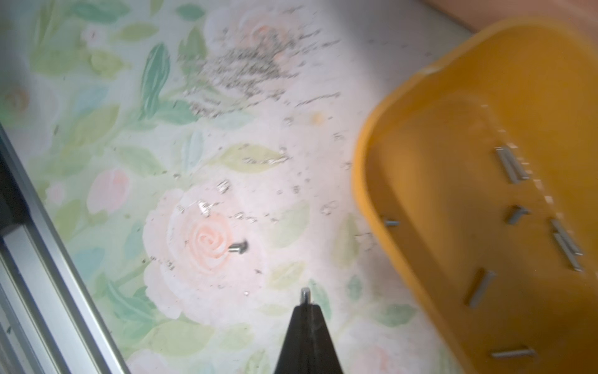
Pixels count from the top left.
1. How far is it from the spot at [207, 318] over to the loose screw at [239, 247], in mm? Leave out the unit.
62
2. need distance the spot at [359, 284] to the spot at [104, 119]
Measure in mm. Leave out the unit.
262
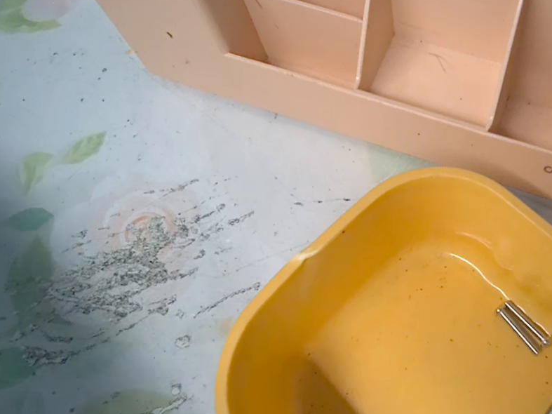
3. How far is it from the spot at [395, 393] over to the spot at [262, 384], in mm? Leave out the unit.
71
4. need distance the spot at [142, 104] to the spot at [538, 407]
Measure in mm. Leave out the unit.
323
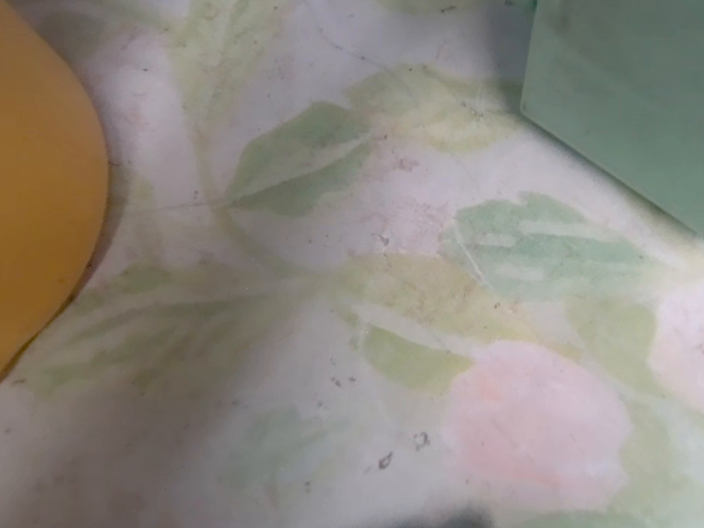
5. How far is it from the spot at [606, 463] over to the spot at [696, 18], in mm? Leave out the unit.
79
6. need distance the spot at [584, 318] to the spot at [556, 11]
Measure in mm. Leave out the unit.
59
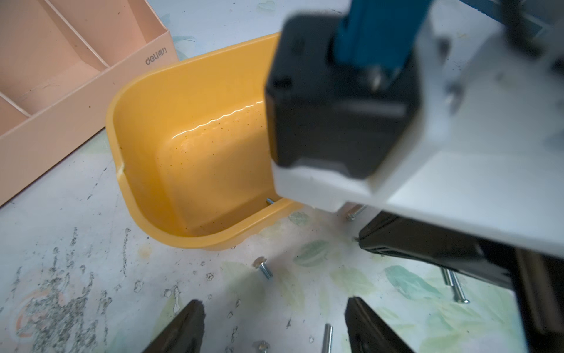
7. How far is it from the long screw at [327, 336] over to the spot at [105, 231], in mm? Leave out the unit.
209
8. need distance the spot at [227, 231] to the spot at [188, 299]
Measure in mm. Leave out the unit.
83
